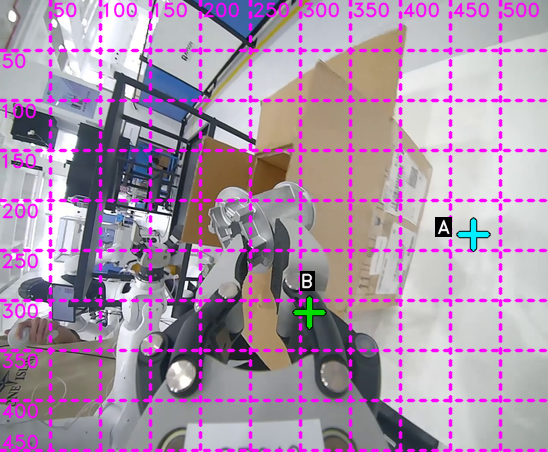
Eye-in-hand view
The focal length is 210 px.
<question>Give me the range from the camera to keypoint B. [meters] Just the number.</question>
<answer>0.076</answer>
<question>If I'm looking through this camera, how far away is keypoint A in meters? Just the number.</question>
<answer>0.272</answer>
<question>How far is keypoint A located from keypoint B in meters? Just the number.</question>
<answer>0.334</answer>
